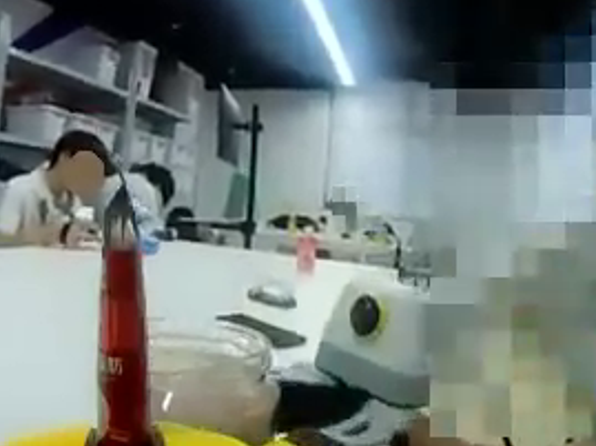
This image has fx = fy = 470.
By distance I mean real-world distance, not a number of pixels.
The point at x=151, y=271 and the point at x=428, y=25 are 3707 millimeters apart.
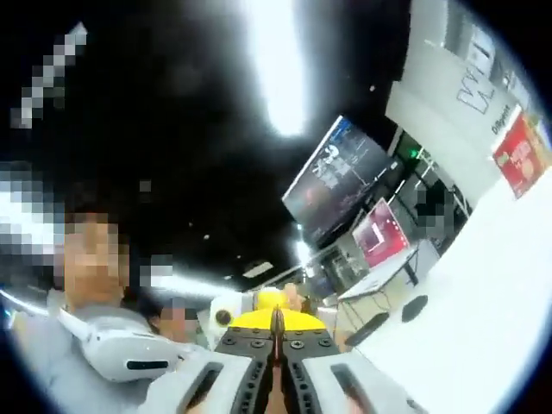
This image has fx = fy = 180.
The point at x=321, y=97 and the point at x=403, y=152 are 2482 millimeters apart.
